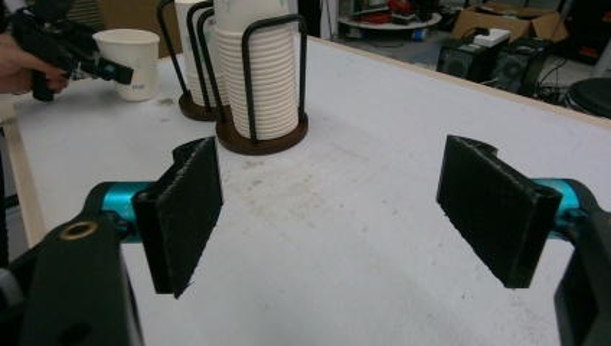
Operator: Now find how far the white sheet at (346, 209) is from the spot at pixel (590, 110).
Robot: 96.9 centimeters
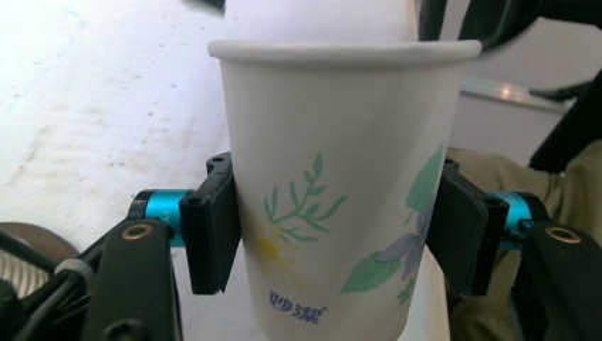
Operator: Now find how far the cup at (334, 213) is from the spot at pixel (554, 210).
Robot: 32.4 centimeters
